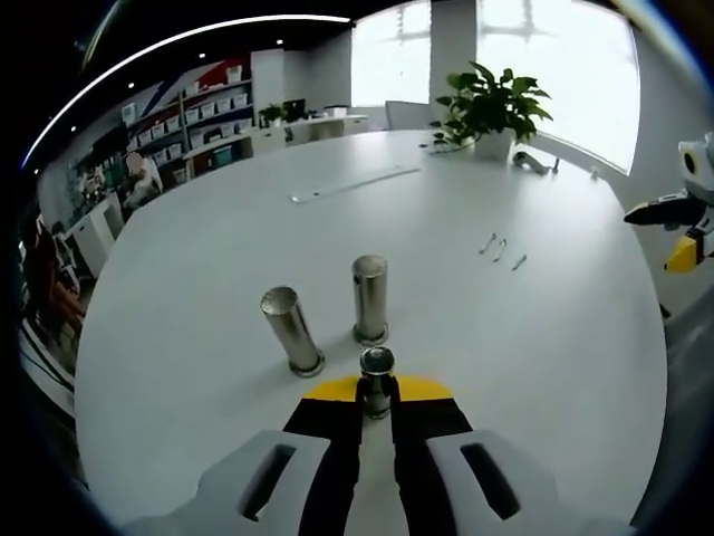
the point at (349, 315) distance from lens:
0.186 m
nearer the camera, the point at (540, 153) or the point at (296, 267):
the point at (296, 267)
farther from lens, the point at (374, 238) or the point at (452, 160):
the point at (452, 160)
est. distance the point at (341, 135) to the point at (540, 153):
2.444 m
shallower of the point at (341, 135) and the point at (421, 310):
the point at (421, 310)
